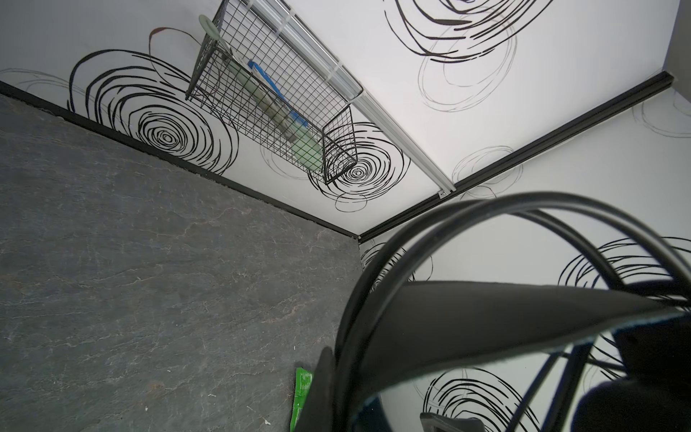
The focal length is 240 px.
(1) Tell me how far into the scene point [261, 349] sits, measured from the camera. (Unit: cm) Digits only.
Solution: 56.0
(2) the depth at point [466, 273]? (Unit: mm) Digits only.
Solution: 760
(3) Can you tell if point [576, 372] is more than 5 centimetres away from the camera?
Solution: yes
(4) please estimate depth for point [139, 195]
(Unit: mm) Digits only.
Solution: 504
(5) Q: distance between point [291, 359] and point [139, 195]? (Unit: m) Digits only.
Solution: 0.487
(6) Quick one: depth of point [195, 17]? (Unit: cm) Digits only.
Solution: 40.6
